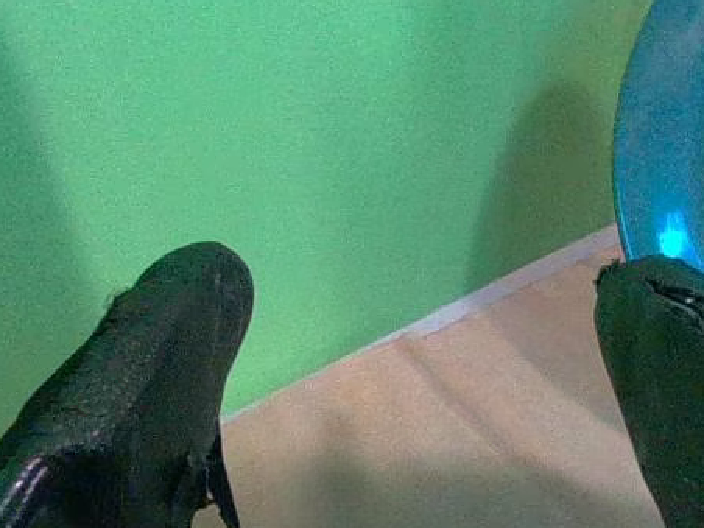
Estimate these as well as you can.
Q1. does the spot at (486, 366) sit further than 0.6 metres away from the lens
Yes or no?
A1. No

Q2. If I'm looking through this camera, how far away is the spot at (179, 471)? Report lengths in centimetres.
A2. Approximately 7.6 centimetres

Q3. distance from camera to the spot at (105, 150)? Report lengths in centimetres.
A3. Approximately 21.4 centimetres

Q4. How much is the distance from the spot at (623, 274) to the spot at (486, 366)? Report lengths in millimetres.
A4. Approximately 249 millimetres

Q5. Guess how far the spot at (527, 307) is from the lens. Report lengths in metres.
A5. Approximately 0.365 metres

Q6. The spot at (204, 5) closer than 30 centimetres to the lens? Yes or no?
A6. Yes

